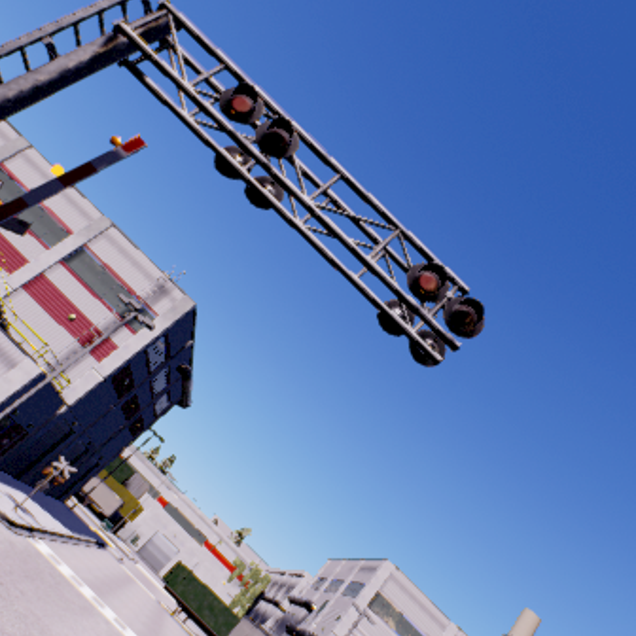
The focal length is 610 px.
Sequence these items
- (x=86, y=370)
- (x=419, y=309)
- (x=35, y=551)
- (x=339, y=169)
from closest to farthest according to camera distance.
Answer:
1. (x=419, y=309)
2. (x=339, y=169)
3. (x=35, y=551)
4. (x=86, y=370)

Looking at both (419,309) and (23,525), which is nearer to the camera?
(419,309)

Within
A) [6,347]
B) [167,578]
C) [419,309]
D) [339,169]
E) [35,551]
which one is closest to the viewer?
[419,309]

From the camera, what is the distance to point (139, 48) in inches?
408

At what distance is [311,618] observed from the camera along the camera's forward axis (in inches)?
2486

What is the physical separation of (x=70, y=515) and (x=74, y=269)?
23779 millimetres

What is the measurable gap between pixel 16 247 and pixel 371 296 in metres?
38.0

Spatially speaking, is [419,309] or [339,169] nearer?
[419,309]

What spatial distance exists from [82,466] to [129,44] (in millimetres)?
52337

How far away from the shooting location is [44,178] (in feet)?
146

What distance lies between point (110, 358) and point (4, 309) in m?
6.47

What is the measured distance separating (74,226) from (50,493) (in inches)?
899

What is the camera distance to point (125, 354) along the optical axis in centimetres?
4104

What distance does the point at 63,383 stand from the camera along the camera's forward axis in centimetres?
3994

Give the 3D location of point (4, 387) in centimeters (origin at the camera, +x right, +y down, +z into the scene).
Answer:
(-1461, 323, 3139)

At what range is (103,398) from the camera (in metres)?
44.3

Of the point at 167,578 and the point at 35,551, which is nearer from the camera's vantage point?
the point at 35,551

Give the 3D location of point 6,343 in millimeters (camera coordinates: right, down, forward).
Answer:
(-14978, 1186, 32311)

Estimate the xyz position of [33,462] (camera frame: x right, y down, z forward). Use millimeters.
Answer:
(-18807, 9716, 44346)

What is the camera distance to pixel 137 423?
58.8m

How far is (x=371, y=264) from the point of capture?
9785 millimetres

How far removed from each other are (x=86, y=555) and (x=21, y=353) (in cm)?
1653

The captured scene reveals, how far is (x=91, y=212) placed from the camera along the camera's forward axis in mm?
44238
